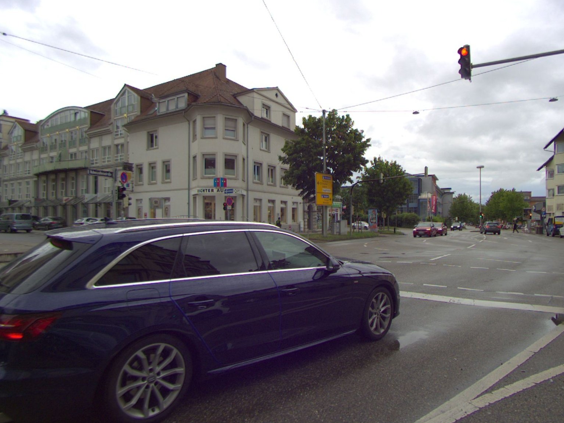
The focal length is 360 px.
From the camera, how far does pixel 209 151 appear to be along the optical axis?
3199 centimetres

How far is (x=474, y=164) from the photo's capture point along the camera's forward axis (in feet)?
190

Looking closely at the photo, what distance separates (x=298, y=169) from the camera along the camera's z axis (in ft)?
98.7

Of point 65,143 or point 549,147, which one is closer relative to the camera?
point 65,143

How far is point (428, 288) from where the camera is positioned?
7.46m

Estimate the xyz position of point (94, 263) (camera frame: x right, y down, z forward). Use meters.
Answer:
(-1.31, 0.35, 2.55)

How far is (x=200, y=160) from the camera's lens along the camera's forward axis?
105ft

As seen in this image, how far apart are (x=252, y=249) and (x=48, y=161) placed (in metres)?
52.7

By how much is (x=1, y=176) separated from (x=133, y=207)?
35.4 meters

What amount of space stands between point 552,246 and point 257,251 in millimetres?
20360

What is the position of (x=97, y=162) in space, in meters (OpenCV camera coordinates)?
(-22.25, -5.69, 43.73)

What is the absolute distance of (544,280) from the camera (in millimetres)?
8521

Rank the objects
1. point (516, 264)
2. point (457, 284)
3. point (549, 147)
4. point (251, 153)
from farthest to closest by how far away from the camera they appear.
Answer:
point (549, 147) > point (251, 153) > point (516, 264) > point (457, 284)

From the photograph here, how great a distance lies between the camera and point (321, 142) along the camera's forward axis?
98.8 feet

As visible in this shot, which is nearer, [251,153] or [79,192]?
[251,153]

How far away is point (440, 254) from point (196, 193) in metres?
23.0

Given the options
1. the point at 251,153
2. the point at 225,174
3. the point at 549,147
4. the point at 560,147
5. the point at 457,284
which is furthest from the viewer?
the point at 549,147

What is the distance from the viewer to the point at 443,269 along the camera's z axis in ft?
33.0

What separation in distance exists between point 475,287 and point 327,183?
906 inches

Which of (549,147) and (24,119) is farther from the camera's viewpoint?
(24,119)

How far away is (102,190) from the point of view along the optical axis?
143 feet

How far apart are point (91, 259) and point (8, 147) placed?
69016 millimetres

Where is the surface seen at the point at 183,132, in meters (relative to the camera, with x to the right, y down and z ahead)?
(-9.27, -7.18, 34.23)
